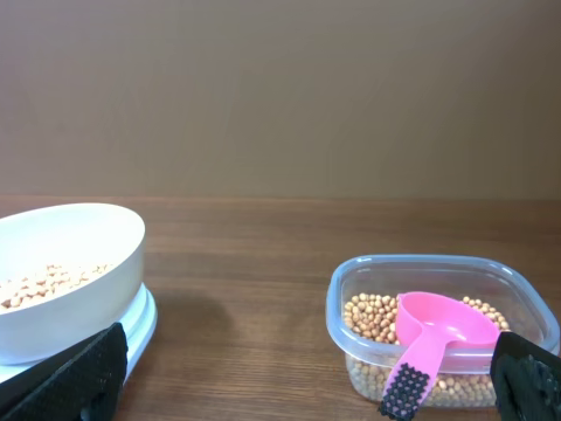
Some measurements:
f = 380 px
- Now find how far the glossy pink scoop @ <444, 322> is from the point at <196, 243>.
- Approx. 333 mm
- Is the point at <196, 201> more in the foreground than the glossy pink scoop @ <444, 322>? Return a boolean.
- False
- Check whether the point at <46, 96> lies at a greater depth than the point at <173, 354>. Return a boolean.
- True
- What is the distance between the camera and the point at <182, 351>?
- Approx. 348 mm
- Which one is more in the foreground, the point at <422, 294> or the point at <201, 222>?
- The point at <422, 294>
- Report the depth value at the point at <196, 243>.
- Approx. 522 mm
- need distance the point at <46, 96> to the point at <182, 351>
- Approx. 494 mm
